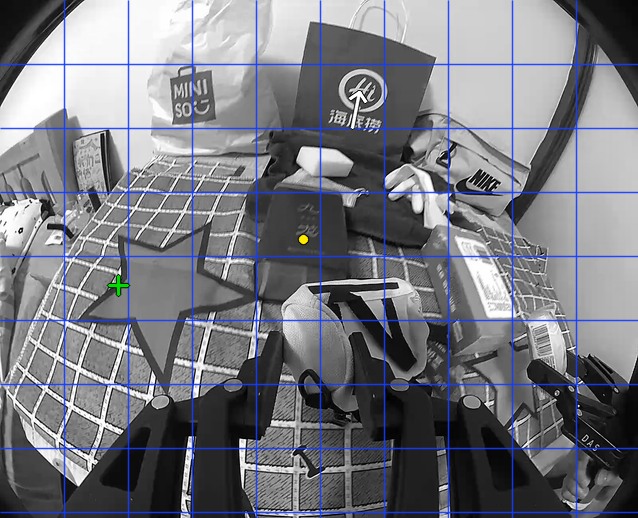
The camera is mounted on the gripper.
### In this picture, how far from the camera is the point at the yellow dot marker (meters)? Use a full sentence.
The point at the yellow dot marker is at a depth of 0.206 m.

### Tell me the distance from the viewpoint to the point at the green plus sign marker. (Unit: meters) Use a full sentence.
The camera sees the point at the green plus sign marker at a depth of 0.201 m.

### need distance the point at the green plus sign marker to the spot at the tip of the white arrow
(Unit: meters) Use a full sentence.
Taking depth into account, the point at the green plus sign marker and the spot at the tip of the white arrow are 0.459 m apart.

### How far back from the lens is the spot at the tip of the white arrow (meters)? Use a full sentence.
From the viewpoint of this photo, the spot at the tip of the white arrow is 0.332 m away.

